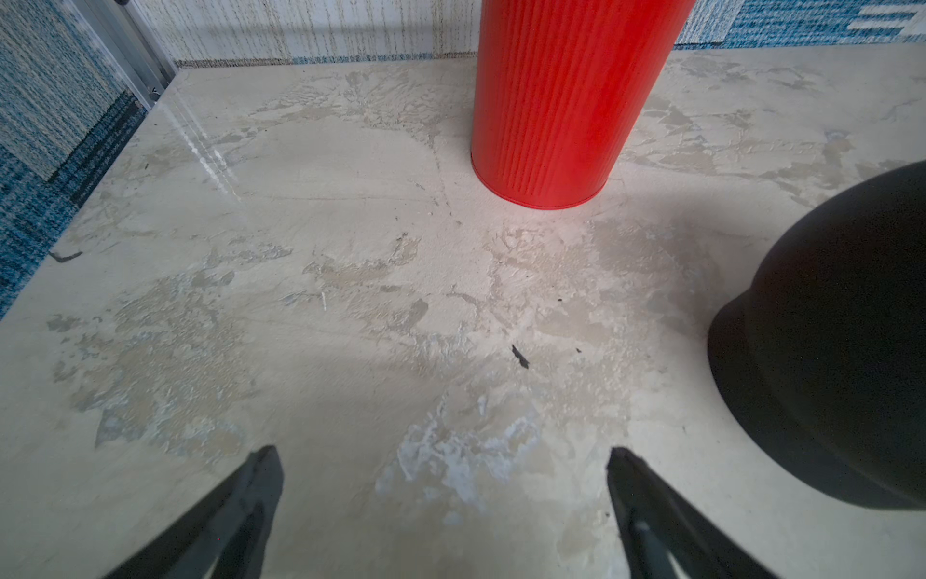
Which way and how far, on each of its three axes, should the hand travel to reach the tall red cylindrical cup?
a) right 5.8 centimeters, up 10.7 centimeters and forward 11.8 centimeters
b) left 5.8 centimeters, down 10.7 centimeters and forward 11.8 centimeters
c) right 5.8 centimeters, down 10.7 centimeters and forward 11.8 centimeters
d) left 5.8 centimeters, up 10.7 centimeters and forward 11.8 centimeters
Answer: a
